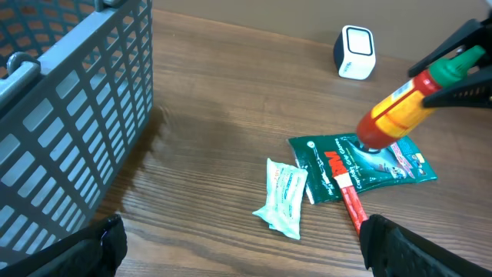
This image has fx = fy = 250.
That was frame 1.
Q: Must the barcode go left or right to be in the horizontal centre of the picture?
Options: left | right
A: left
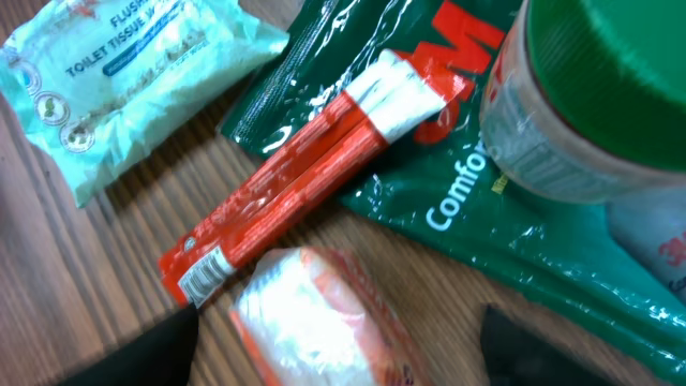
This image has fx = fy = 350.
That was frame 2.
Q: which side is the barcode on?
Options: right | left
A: left
